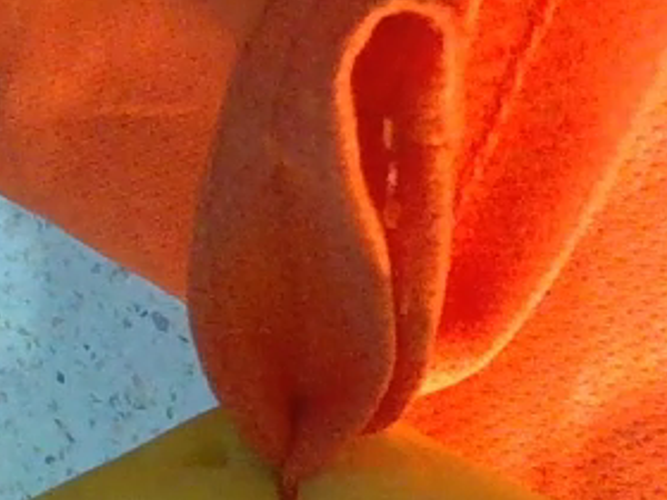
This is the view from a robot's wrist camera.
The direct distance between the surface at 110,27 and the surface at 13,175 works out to 4.2 centimeters.
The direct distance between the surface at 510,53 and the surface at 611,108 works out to 1.5 centimeters.
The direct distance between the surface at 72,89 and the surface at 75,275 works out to 5.8 centimeters.
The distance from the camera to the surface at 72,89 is 17.6 centimeters.
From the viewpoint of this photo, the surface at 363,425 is 8.8 centimeters away.
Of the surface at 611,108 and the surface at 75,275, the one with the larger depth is the surface at 75,275.
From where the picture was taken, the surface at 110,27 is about 16.9 centimeters away.
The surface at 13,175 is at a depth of 18.9 centimeters.
